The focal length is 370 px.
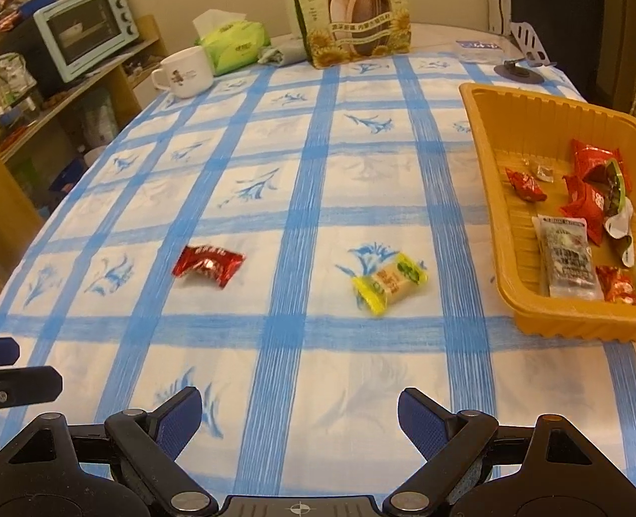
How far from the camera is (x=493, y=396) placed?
7.57 inches

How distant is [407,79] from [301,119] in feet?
0.628

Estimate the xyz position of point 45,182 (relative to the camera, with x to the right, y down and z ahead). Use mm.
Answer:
(-993, -317, 1103)

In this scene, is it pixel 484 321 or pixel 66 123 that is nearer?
pixel 484 321

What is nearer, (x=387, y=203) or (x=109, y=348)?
(x=109, y=348)

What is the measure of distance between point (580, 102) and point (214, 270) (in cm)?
39.9

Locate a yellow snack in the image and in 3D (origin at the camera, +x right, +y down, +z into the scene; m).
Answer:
(390, 282), at (0.048, 0.016, 0.246)

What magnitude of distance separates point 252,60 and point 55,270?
0.568 metres

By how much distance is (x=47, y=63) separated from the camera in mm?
843

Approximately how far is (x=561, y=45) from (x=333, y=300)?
41.41 inches

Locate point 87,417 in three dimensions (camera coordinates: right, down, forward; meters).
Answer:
(-0.170, 0.113, 0.220)

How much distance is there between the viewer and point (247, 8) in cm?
114.5

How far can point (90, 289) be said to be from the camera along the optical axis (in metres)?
0.314

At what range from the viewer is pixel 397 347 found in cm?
22.5

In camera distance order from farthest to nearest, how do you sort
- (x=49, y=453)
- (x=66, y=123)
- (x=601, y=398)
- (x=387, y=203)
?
(x=66, y=123), (x=387, y=203), (x=601, y=398), (x=49, y=453)

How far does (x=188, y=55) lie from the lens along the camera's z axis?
1.867 ft

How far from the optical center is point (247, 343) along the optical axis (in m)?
0.245

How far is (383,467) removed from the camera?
0.177 metres
